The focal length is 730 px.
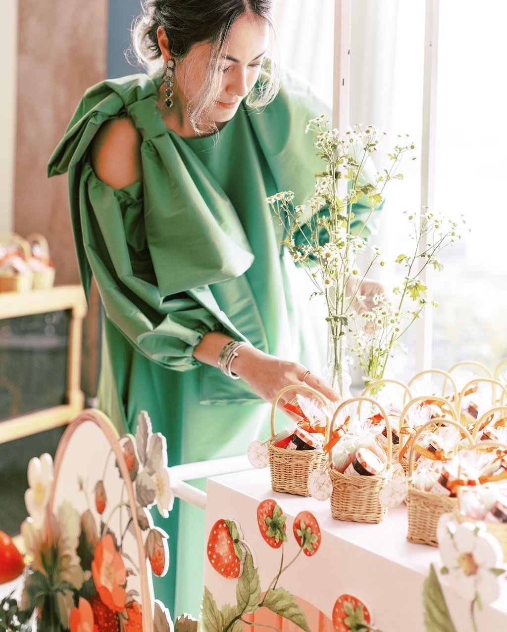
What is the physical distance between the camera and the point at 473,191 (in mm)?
2512

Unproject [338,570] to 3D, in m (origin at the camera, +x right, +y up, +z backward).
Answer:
(0.09, -0.28, -0.82)

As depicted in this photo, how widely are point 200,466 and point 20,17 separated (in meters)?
2.70

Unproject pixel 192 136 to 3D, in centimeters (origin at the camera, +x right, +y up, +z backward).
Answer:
(-12, 34, -140)

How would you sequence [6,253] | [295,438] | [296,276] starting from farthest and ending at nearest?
[6,253] > [296,276] > [295,438]

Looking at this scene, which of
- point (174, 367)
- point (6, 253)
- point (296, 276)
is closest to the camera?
point (174, 367)

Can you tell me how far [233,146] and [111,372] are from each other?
1.71 feet

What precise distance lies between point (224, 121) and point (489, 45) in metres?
1.19

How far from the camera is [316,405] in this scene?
1.02 m

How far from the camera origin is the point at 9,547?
1.25m

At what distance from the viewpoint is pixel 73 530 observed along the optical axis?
43.8 inches

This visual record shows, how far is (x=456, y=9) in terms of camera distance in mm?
2088

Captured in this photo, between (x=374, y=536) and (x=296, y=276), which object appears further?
(x=296, y=276)

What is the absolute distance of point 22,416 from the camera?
2936mm

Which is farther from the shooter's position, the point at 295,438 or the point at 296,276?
the point at 296,276

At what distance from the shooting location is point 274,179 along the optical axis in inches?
58.2

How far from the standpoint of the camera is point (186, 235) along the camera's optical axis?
134 centimetres

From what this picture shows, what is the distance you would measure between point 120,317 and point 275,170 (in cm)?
42

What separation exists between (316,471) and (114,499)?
314 millimetres

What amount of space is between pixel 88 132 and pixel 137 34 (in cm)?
21

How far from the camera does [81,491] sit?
1.10 meters

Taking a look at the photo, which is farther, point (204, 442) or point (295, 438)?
point (204, 442)

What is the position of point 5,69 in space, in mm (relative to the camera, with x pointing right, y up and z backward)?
(-1094, 1086, -3236)
